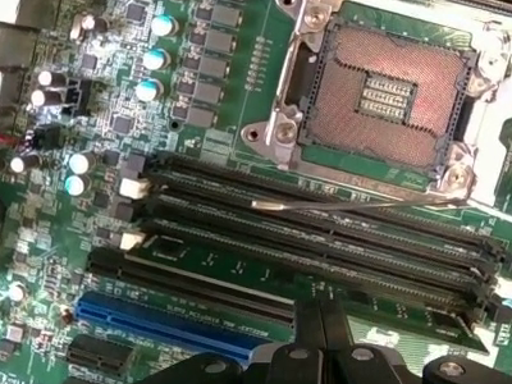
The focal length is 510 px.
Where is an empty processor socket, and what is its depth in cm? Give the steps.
Pixel: (385, 95)
Edge pixels: (316, 81), (457, 114)
Size in pixels = √((457 − 316)² + (114 − 81)²) = 145 px
True size ≈ 5.7 cm
Depth = focal length × true size / size in pixels = 510 × 5.7 / 145 = 20.0 cm
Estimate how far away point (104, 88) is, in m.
0.209
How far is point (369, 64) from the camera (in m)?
0.200
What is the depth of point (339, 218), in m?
0.207
